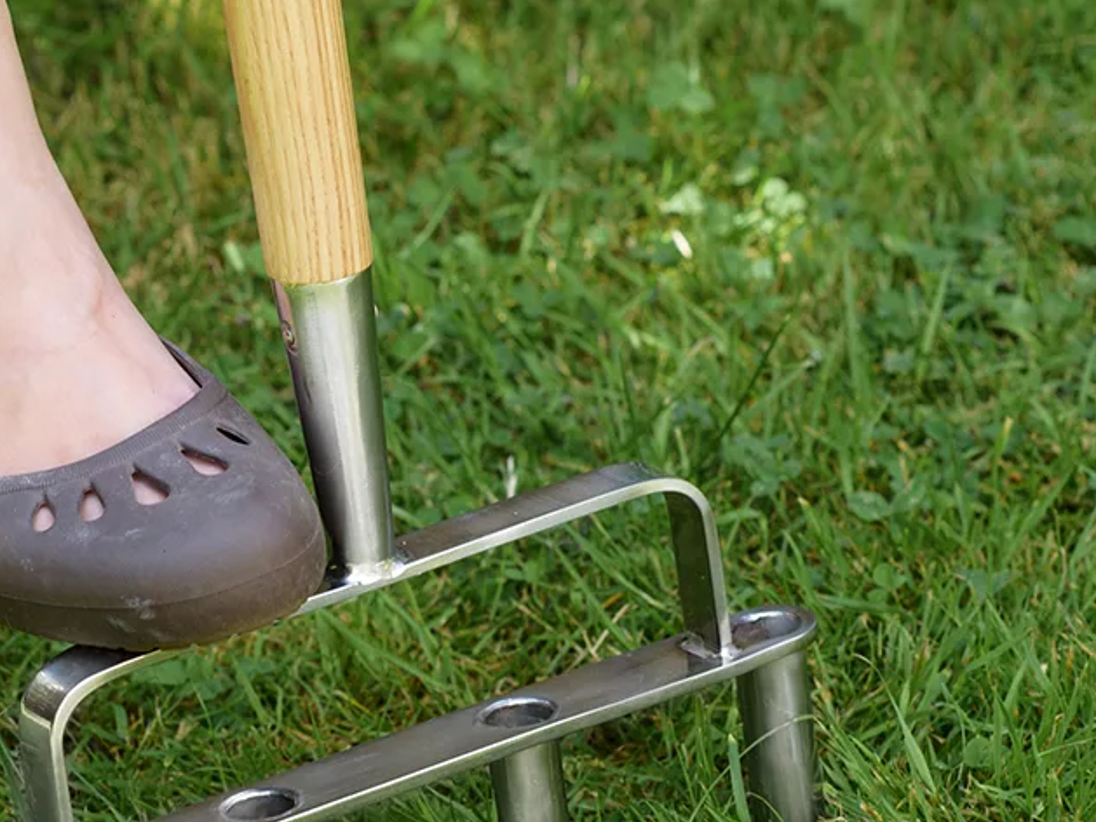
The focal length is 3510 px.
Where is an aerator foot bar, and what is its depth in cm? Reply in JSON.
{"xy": [363, 786], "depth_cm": 109.8}
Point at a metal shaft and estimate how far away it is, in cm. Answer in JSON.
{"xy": [342, 417], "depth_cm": 112.8}
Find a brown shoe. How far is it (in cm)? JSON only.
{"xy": [115, 551], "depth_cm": 108.4}
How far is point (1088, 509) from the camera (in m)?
1.335
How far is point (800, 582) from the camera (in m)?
1.293
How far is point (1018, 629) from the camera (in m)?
1.250
